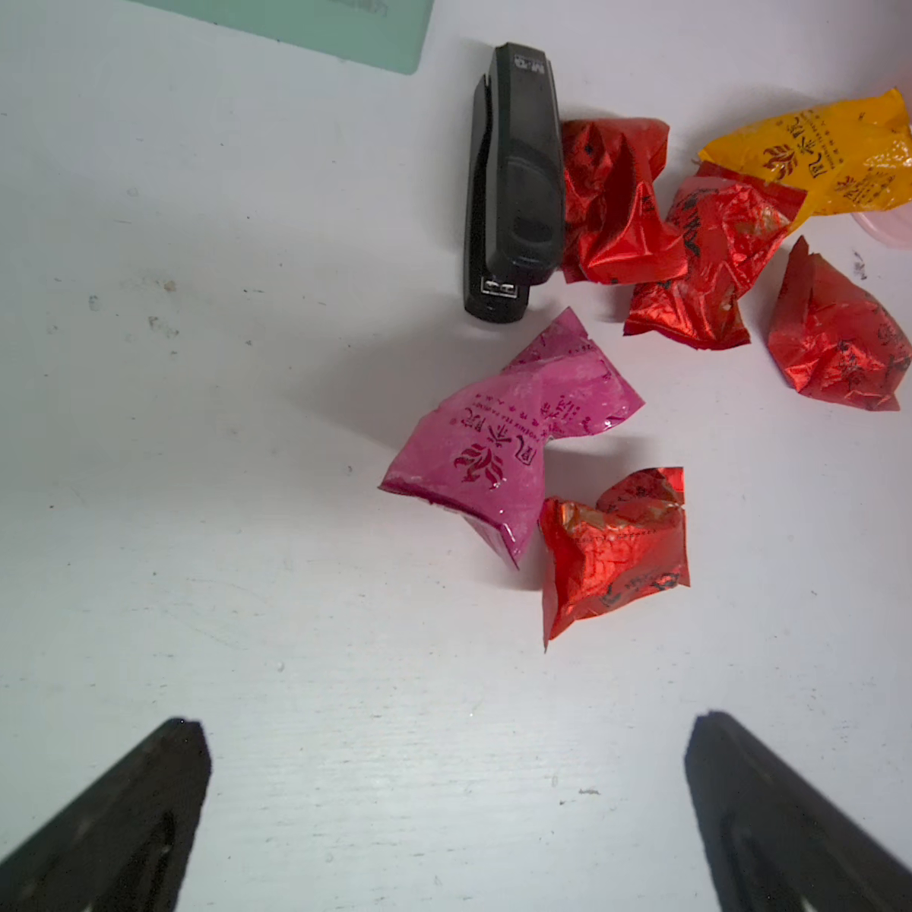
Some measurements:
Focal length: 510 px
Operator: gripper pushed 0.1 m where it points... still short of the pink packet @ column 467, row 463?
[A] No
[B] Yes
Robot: A
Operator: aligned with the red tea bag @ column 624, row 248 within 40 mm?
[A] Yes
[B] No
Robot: B
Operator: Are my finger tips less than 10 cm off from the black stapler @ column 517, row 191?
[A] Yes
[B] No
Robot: B
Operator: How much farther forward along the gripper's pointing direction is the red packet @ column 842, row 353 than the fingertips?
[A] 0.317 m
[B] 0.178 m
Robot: B
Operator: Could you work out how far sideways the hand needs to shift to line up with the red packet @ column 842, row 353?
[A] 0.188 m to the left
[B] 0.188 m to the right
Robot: B
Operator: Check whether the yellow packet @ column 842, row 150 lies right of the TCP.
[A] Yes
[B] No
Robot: A
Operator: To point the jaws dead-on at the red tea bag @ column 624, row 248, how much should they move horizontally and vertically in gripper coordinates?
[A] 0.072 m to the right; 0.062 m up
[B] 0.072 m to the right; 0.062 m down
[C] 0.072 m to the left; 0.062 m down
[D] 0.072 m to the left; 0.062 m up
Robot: A
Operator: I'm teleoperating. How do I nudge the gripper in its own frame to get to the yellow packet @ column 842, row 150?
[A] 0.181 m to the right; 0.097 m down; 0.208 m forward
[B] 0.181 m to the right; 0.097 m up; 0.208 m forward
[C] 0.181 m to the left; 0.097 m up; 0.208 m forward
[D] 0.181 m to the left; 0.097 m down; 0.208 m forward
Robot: B
